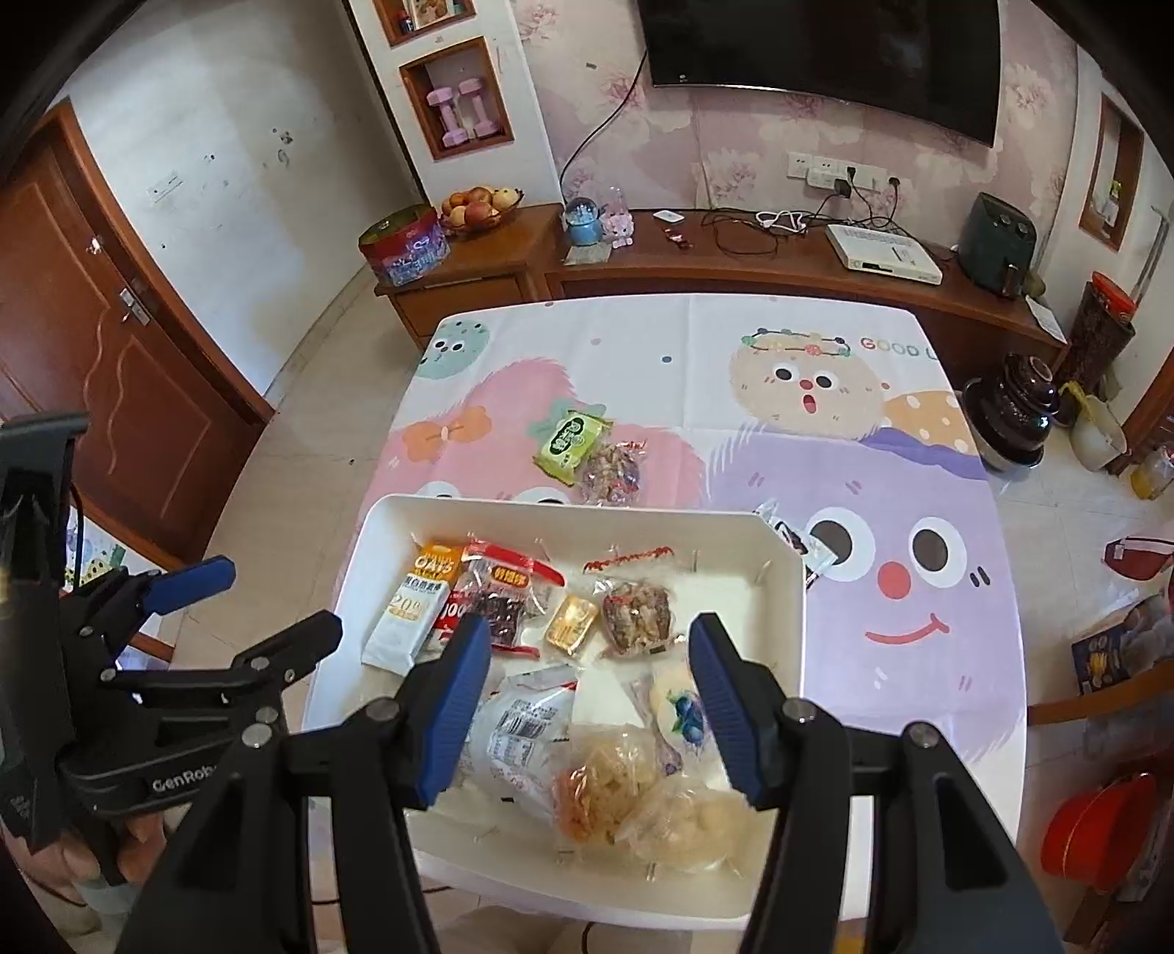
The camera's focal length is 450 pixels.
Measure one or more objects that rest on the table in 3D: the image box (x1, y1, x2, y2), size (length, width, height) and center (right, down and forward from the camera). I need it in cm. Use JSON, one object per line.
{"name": "green snack packet", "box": [533, 411, 610, 486], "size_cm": [6.8, 4.1, 1.8], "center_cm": [-1.3, -2.8, 41.5]}

